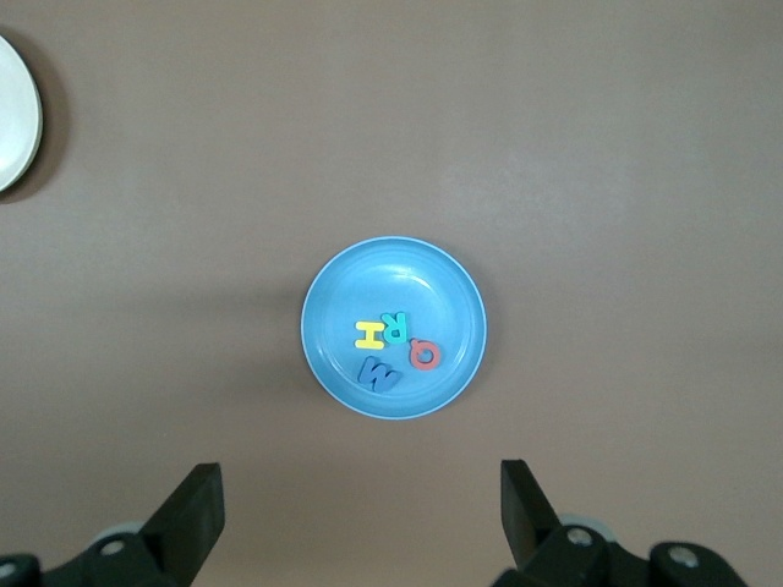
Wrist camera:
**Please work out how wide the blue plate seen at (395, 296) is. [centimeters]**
19.8 cm

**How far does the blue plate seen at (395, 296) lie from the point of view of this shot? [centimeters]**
51.9 cm

